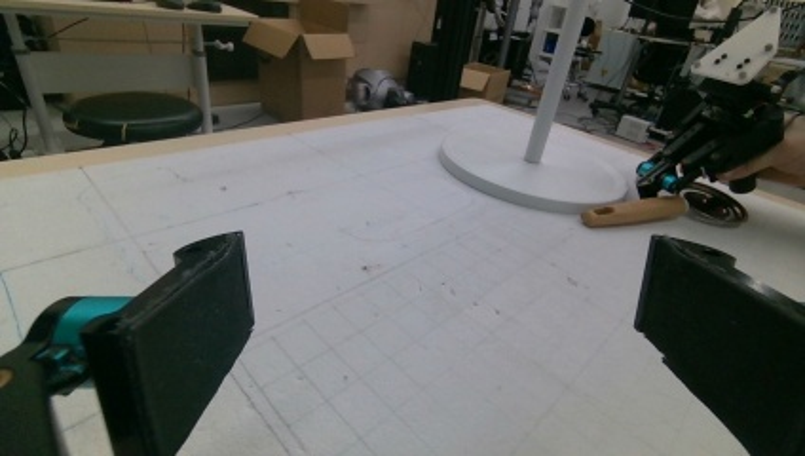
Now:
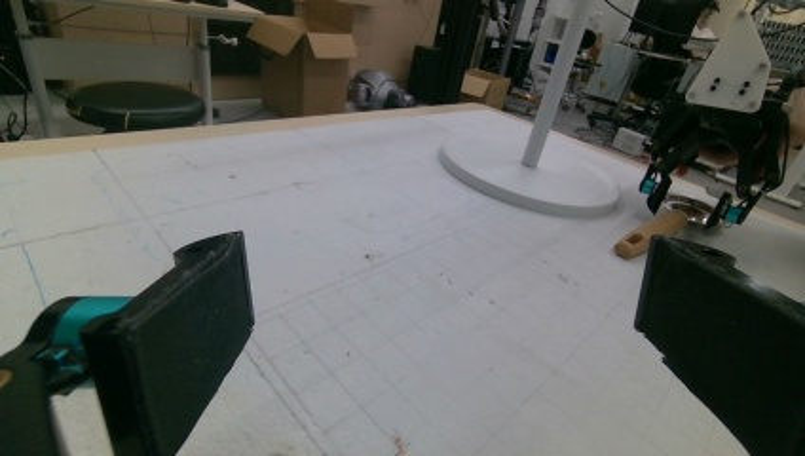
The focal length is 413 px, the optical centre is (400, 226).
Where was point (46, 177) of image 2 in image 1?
[30, 199]
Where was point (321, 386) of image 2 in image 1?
[317, 417]
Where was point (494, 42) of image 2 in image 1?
[492, 34]
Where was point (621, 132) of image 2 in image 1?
[625, 119]
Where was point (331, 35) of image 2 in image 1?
[327, 35]
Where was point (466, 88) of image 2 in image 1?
[465, 82]
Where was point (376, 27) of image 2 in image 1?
[373, 25]
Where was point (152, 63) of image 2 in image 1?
[149, 72]
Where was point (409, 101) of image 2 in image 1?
[408, 98]
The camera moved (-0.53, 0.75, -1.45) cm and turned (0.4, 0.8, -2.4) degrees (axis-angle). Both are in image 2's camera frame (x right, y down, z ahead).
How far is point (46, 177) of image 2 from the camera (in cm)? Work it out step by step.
Match in image 1: (30, 199)
Lens distortion: small
Without the rotation = (30, 199) rotated by (-0.4, -0.8, 2.4) degrees = (21, 186)
Shift in x = 21 - 46 = -25 px
Pixels from centre = 21 - 400 = -379 px
Depth = (focal length * move right - pixels from centre * move ahead) / shift = (413 * (-0.53) - (-379) * (-1.45)) / (-25) = (-218.89 - 549.55) / (-25) = -768.44 / (-25) = 30.7 cm
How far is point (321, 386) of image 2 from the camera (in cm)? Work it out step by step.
Match in image 1: (317, 417)
Lens distortion: small
Without the rotation = (317, 417) rotated by (-0.4, -0.8, 2.4) degrees = (303, 417)
Shift in y = 417 - 386 = 31 px
Pixels from centre = 417 - 226 = 191 px
Depth = (focal length * move down - pixels from centre * move ahead) / shift = (413 * 0.75 - 191 * (-1.45)) / 31 = (309.75 - (-276.95)) / 31 = 586.7 / 31 = 18.9 cm
